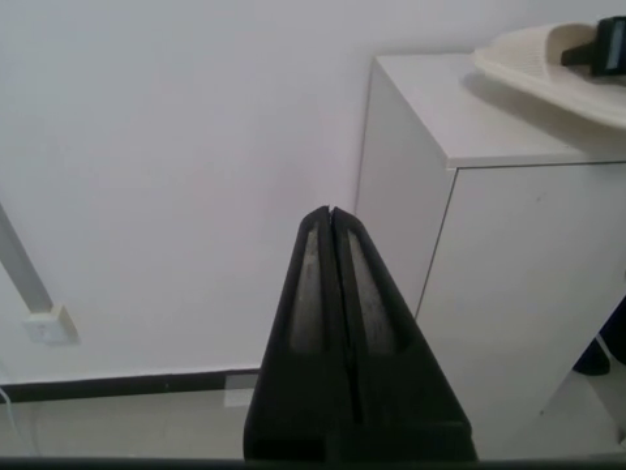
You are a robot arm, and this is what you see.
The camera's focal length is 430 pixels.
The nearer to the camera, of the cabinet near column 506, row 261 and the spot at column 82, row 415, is the cabinet near column 506, row 261.
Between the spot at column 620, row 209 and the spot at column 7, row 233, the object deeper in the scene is the spot at column 7, row 233.
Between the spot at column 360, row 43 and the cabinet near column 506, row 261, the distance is 13.7in.
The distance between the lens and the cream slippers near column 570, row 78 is 15.7in.
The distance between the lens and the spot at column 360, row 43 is 23.1in.
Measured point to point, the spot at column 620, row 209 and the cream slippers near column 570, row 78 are 5.2in apart.
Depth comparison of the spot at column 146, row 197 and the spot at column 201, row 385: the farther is the spot at column 201, row 385.
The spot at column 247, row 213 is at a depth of 28.8in.
